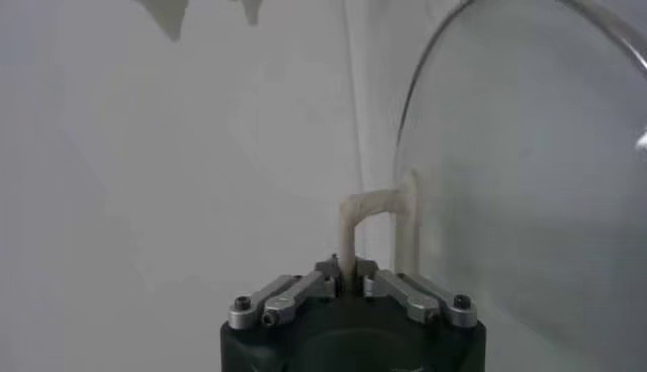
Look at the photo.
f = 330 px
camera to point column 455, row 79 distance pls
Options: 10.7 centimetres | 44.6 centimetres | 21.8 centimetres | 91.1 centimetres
21.8 centimetres
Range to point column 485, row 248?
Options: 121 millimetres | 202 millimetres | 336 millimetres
202 millimetres
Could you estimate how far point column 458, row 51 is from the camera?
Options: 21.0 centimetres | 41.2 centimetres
21.0 centimetres
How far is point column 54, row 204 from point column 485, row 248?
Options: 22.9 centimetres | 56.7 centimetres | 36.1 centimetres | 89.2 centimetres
56.7 centimetres
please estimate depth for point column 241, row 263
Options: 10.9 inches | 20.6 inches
20.6 inches
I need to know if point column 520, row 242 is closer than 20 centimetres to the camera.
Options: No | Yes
Yes
